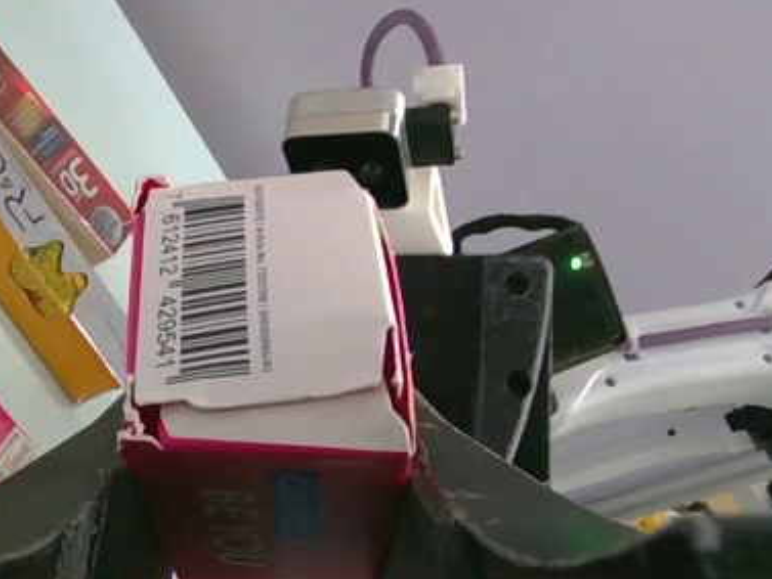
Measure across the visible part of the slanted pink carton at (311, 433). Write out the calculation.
Real size ≈ 3.5 cm
Edges: (121, 447), (415, 426)
Size in the image = √((415 - 121)² + (447 - 426)²) = 295 px
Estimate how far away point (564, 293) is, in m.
0.34
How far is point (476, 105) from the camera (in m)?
0.83
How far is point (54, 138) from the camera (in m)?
0.55
